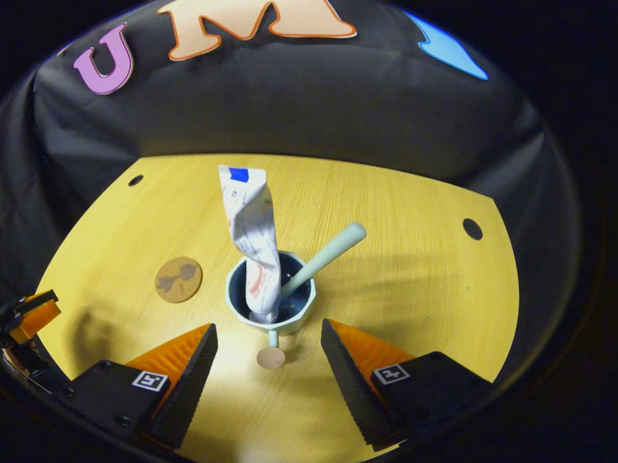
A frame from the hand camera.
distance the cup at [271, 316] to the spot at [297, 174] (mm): 327
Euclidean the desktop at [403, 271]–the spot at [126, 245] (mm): 493
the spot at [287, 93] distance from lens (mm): 321
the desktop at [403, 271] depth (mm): 269
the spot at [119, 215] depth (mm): 353
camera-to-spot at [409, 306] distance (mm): 235
